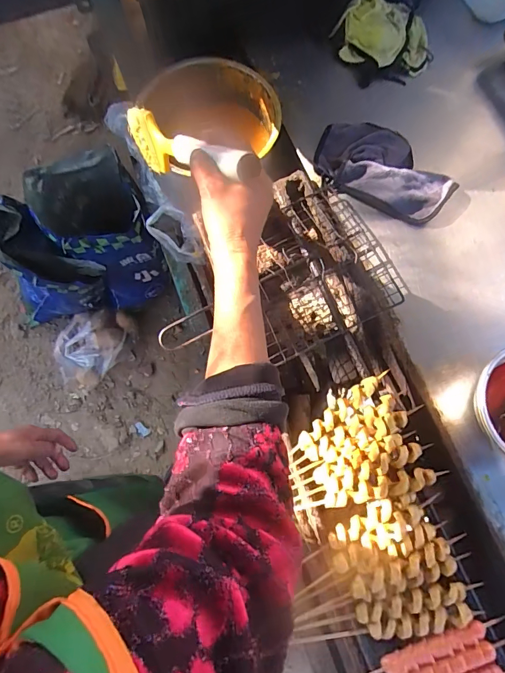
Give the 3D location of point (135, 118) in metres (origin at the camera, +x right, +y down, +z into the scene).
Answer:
(-0.144, -0.270, 0.497)

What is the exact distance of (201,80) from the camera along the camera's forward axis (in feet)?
2.173

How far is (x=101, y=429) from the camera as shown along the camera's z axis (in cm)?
124.0

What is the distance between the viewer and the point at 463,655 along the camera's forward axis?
446 mm

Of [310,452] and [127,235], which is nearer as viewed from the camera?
[310,452]

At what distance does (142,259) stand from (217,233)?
675 millimetres

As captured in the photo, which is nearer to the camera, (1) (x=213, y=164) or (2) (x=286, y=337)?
(1) (x=213, y=164)

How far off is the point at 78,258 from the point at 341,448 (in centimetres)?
73.8

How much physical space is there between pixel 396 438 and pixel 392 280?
227 millimetres

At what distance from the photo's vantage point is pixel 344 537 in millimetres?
490

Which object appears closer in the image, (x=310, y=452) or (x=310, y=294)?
(x=310, y=452)

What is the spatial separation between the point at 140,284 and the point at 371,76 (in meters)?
0.736

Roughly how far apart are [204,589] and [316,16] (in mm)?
882

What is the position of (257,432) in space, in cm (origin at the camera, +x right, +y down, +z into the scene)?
(0.4, 6.9, 28.7)

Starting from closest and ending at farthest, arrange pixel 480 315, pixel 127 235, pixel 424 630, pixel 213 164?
pixel 213 164
pixel 424 630
pixel 480 315
pixel 127 235

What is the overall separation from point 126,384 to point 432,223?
3.303ft

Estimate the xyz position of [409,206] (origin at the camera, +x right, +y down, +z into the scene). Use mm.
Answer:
(235, -196, 605)

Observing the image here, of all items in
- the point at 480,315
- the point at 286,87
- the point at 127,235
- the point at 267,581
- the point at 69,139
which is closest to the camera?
the point at 267,581

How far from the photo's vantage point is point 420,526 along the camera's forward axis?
1.581 ft

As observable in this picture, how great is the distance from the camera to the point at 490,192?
0.622 m

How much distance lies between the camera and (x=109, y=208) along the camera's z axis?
101.5 centimetres

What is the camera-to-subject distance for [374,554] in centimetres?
47.4

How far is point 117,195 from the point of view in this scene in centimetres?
99.1
